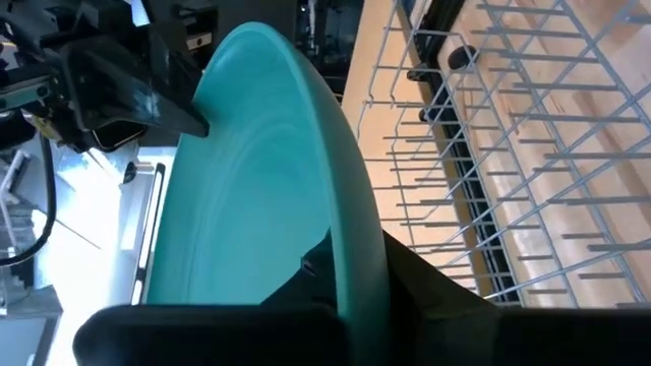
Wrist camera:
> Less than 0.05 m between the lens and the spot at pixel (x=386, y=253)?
No
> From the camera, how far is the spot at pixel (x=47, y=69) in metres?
About 0.180 m
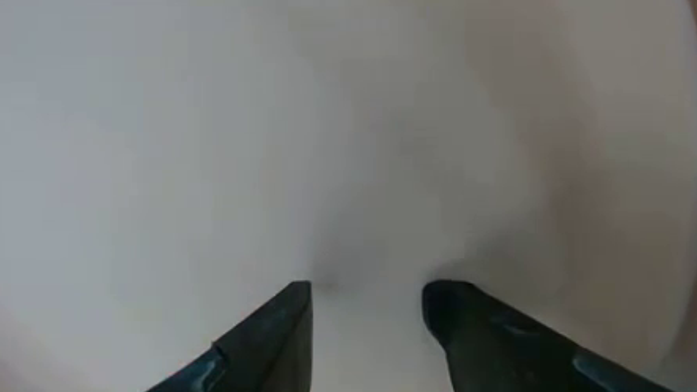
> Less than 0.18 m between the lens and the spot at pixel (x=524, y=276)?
Yes
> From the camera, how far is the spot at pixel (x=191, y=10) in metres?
About 0.106 m
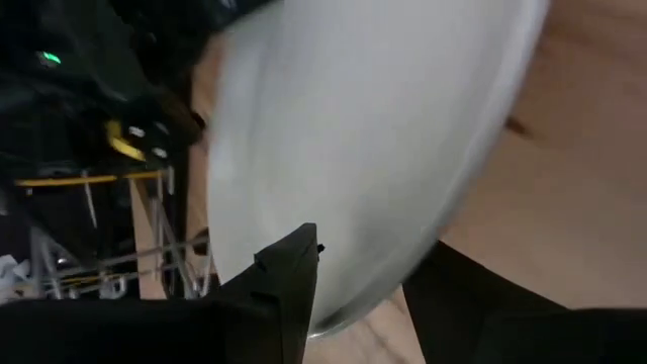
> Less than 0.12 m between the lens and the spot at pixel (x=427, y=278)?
Yes
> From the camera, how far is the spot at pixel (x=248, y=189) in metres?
About 0.201 m
